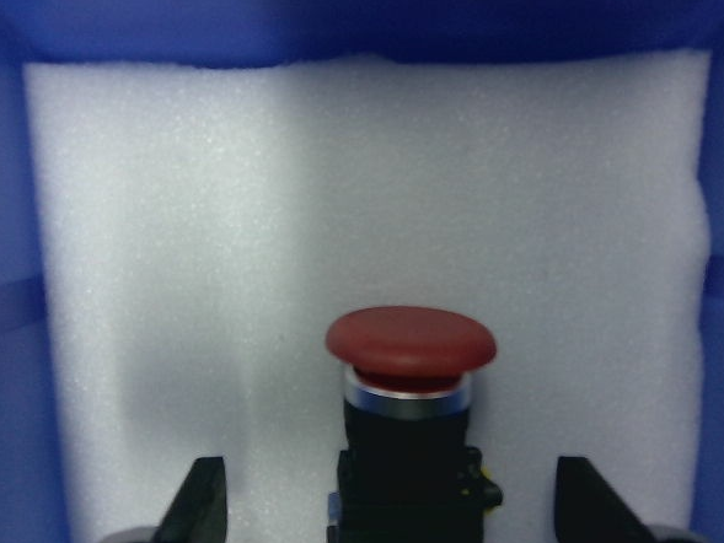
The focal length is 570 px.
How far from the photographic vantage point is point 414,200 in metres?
0.148

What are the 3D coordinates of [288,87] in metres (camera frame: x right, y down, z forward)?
(-0.019, -0.046, 0.143)

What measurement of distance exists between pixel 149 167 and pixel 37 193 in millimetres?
29

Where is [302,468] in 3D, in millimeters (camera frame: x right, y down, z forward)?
(-16, 54, 156)

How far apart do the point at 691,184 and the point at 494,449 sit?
0.086 metres

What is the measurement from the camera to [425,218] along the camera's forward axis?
0.487ft

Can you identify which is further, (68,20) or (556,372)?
(556,372)

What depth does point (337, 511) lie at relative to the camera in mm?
131

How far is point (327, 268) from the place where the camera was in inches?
5.88

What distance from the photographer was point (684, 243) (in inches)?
5.89

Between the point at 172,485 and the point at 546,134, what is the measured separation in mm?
137

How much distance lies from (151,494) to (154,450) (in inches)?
0.50

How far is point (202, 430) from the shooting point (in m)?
0.154

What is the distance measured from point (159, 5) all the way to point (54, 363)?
3.71 inches

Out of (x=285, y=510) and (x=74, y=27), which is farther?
(x=285, y=510)

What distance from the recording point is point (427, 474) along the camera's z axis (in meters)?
0.128

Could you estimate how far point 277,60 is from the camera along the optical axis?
143 mm

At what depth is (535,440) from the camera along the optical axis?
15.7 cm

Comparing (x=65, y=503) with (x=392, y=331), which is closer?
(x=392, y=331)

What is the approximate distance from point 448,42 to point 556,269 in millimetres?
64

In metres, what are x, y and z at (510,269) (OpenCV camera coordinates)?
(0.039, 0.000, 0.151)
